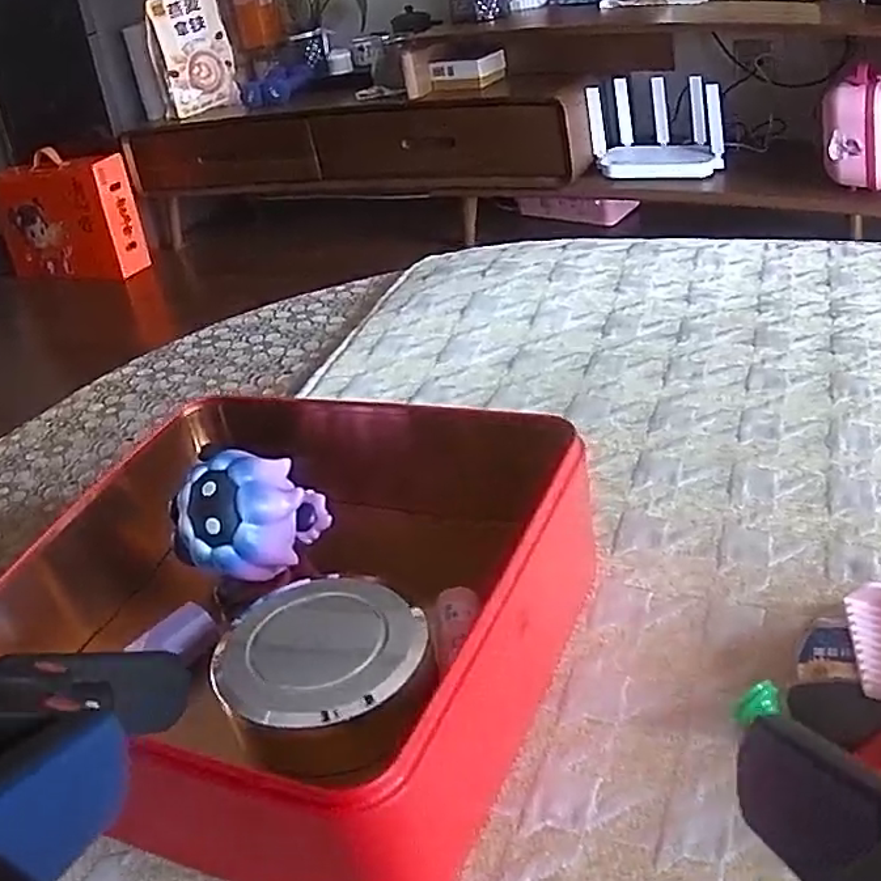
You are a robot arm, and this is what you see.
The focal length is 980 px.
Panning which way, right or left, would be sensible if you want the blue figurine centred in the shot?
1: left 2: right
1
Which side of the image centre is crowded by the blue figurine, left or right?
1: right 2: left
2
